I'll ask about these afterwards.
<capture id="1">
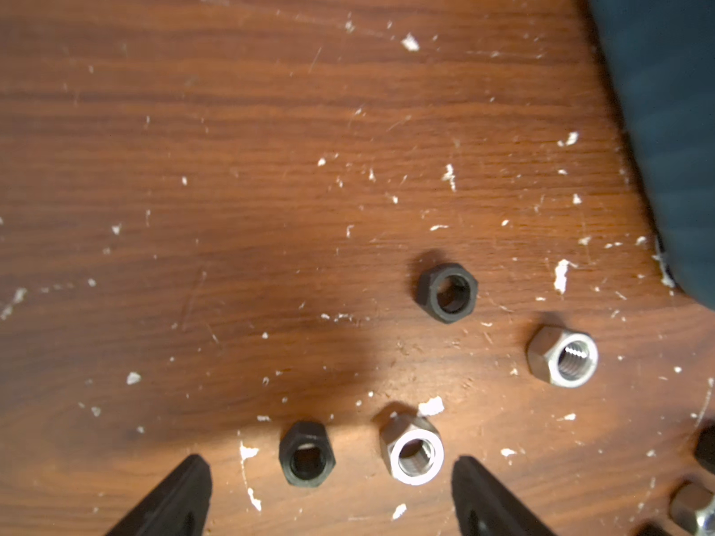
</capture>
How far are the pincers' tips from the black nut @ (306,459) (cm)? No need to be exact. Around 3 centimetres
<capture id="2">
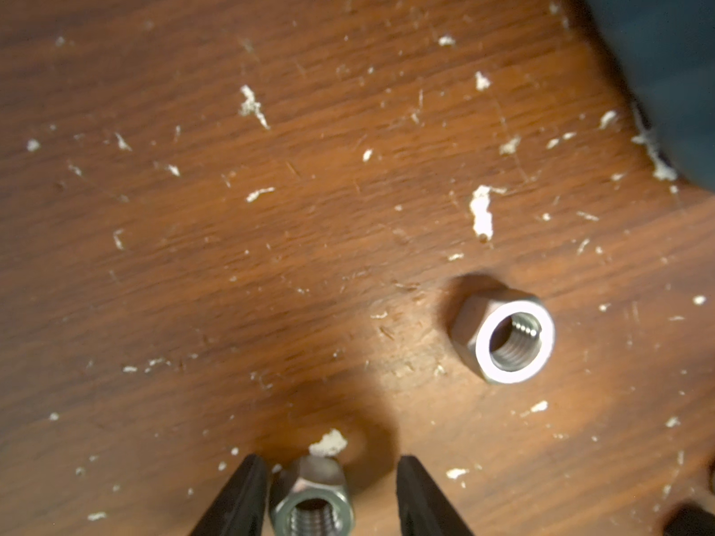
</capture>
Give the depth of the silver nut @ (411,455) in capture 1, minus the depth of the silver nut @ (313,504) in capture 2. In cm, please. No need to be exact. 3 centimetres
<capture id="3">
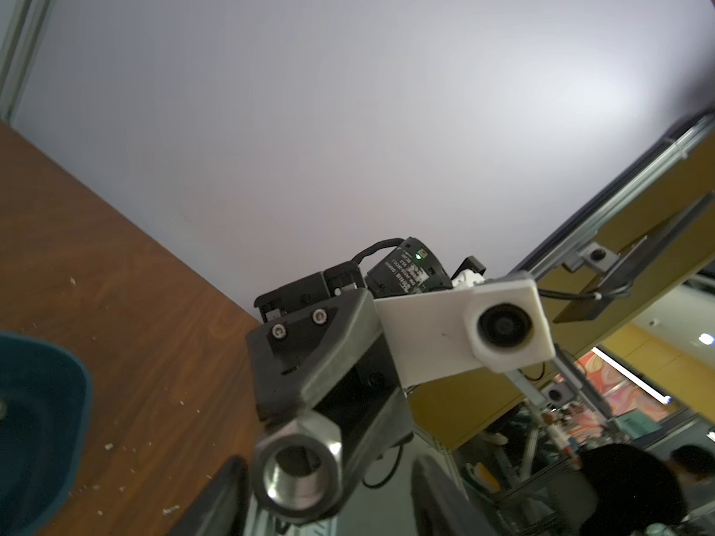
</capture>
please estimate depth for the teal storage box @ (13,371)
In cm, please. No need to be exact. Around 27 centimetres
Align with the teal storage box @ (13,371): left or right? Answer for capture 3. Left
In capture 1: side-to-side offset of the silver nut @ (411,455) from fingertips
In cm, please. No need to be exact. Right: 4 centimetres
